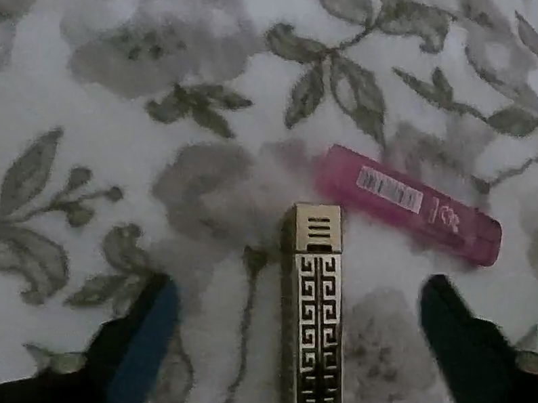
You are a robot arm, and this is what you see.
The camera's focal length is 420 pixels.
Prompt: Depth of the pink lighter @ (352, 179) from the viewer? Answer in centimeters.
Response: 14.7 cm.

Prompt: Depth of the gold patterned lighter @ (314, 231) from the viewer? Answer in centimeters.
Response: 12.8 cm.

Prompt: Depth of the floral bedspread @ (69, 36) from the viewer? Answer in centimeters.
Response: 14.2 cm.

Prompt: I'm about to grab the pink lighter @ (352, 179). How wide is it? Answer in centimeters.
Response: 1.9 cm.

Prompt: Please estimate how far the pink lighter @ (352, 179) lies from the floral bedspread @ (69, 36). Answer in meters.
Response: 0.124 m.

